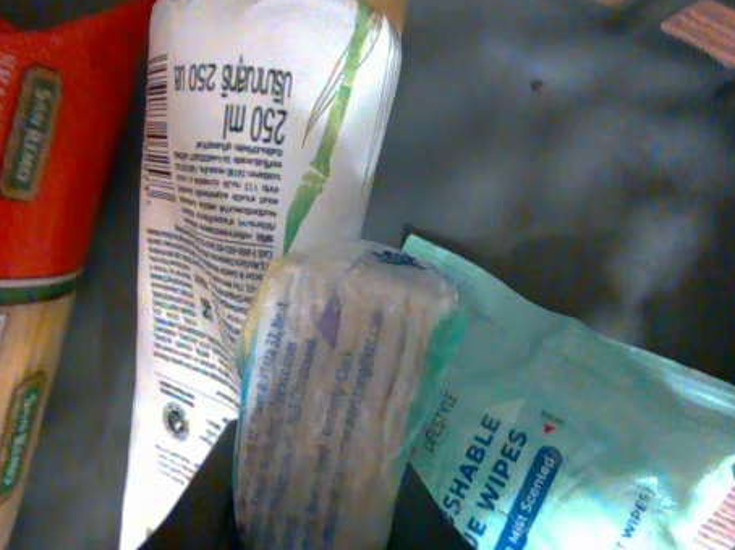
To line the gripper up with the rolled packet at (334,371) in its own frame, it must move 1.3 inches up.
Relative to the end effector, the wipes pack at (569,437) falls on the right.
